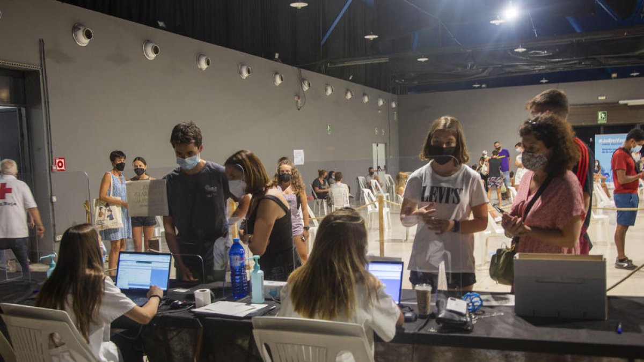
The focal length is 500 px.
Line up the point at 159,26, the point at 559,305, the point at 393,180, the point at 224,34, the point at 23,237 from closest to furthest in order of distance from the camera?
the point at 559,305
the point at 23,237
the point at 393,180
the point at 159,26
the point at 224,34

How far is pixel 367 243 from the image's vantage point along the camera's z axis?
1892 millimetres

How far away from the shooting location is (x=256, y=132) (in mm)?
10109

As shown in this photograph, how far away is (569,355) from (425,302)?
0.60 m

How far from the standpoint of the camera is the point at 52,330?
1.98m

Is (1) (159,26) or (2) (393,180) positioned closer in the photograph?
(2) (393,180)

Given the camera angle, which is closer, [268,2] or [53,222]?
[53,222]

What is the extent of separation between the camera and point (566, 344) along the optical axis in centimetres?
183

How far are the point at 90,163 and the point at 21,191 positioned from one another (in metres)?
2.08

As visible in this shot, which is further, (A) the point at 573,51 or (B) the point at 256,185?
(A) the point at 573,51

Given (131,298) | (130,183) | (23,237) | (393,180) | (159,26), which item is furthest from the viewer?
(159,26)

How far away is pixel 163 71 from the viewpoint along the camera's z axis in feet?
25.4

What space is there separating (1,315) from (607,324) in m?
2.46

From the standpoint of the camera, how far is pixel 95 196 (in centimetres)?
670

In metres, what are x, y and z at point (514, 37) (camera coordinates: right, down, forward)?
(4.93, -3.68, 12.76)

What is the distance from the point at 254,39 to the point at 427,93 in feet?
29.3

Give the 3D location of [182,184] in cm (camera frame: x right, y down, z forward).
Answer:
(-86, 2, 307)

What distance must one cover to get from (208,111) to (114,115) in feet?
6.70

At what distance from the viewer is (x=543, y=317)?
2.08m

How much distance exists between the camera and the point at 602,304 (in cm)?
202

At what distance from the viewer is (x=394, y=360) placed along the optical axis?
2.15 m

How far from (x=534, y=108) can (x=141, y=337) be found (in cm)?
236

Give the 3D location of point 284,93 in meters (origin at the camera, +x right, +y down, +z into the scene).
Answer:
(-0.83, -1.95, 11.09)
